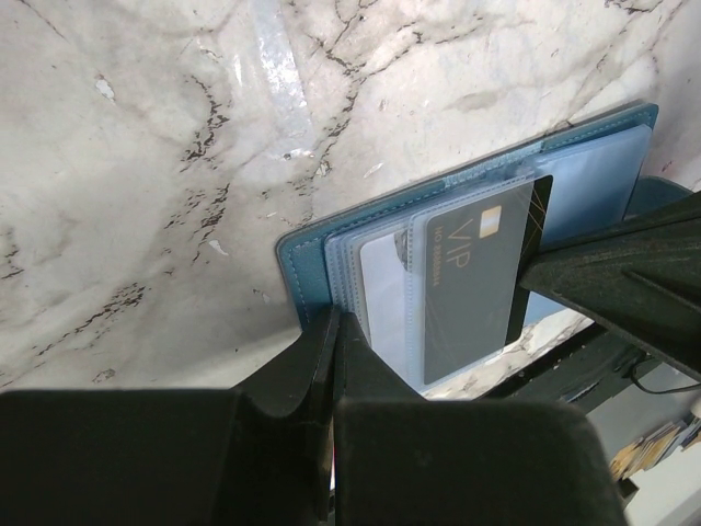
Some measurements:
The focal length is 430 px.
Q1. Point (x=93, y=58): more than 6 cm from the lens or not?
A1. yep

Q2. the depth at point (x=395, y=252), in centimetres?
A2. 13.9 cm

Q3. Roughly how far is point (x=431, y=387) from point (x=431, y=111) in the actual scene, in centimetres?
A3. 11.9 cm

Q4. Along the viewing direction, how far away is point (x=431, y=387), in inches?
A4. 7.5 in

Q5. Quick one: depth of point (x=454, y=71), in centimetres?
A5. 12.2 cm

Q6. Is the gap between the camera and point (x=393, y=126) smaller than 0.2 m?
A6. yep

